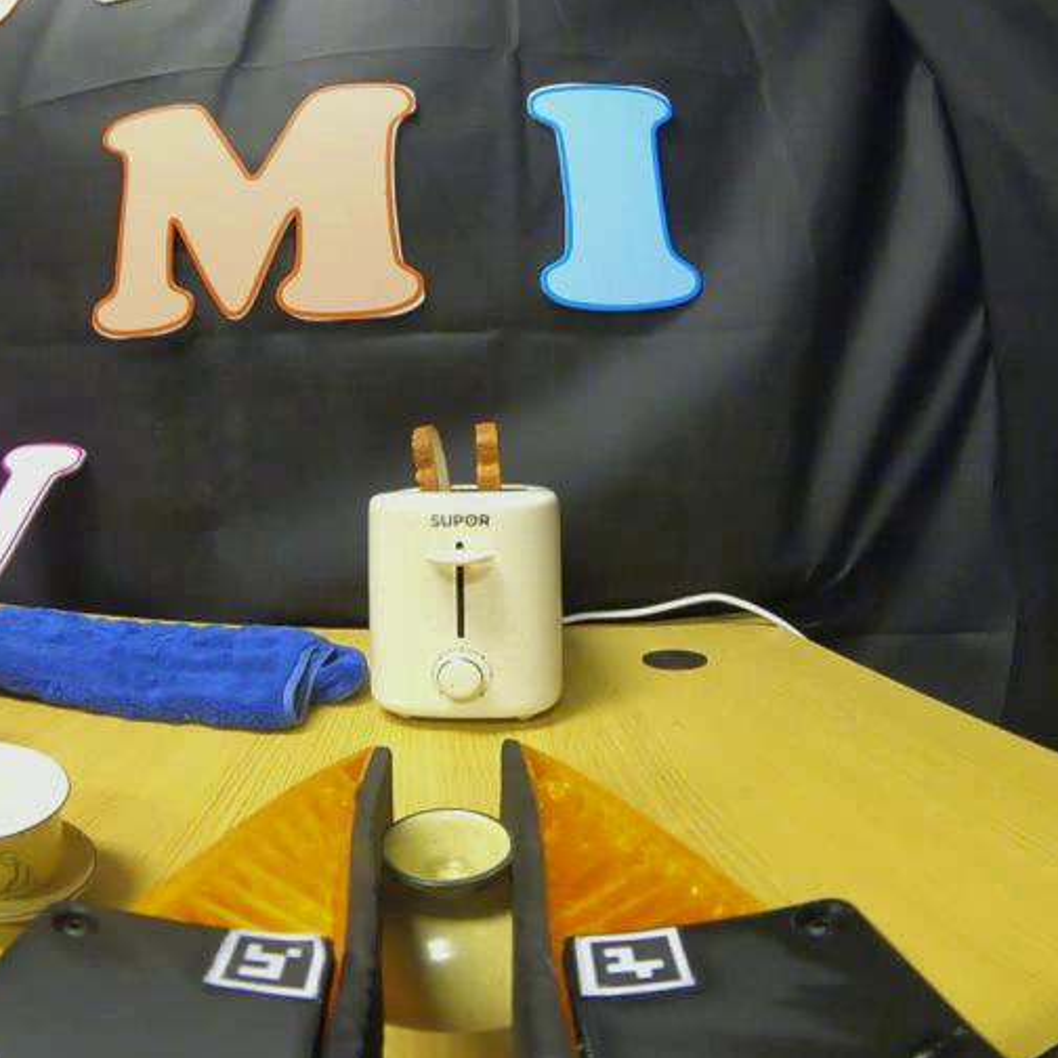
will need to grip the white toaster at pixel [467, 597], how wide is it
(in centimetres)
13.0
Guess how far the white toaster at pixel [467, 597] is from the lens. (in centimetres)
43.0
